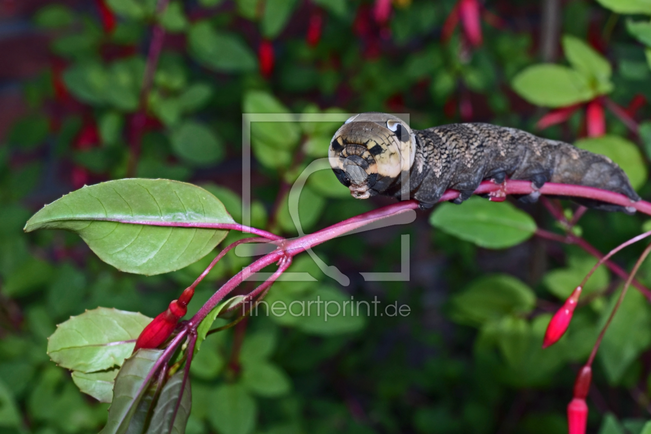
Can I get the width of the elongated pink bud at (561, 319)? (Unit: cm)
0.4 cm
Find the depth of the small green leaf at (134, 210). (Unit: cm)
14.9 cm
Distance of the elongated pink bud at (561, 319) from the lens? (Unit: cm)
16.2 cm
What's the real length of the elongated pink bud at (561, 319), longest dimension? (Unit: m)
0.015 m
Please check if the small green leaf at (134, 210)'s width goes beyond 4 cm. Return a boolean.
false
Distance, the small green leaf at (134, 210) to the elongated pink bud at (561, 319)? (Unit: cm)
8.9 cm
